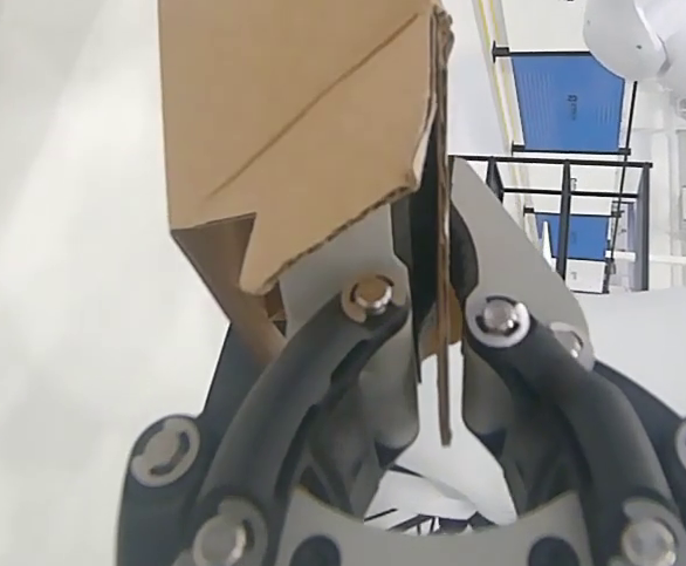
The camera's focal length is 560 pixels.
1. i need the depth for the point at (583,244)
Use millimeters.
3689mm
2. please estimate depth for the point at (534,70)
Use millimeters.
3969mm
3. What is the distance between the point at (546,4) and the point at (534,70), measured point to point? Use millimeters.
566mm
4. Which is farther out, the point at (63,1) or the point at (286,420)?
the point at (63,1)
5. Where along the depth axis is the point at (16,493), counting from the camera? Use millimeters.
309mm
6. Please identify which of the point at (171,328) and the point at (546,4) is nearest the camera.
the point at (171,328)
